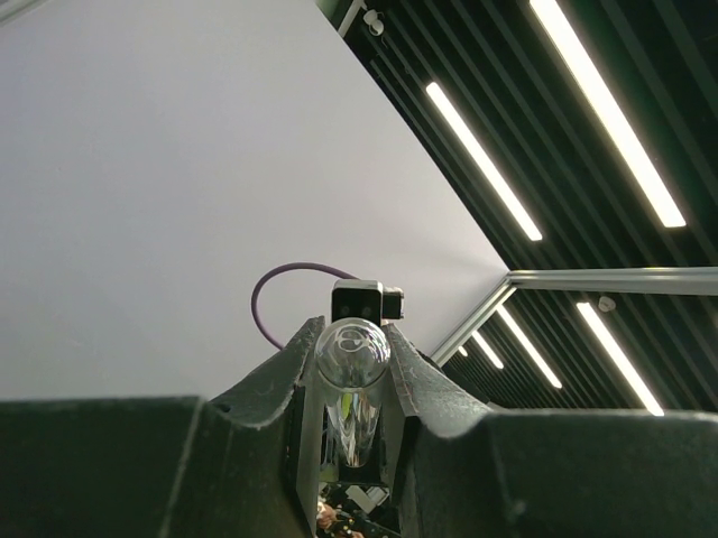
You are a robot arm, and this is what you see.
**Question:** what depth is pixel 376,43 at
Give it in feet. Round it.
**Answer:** 10 ft

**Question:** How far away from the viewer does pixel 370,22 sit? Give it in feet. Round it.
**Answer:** 9 ft

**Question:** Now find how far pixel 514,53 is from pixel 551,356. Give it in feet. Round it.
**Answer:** 8 ft

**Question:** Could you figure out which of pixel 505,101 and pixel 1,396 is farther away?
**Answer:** pixel 505,101

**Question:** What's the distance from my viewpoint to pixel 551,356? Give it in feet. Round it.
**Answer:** 12 ft

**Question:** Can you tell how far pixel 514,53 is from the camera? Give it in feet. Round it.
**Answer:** 7 ft

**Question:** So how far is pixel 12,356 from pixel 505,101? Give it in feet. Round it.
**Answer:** 8 ft

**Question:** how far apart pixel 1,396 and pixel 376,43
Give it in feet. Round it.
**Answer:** 10 ft

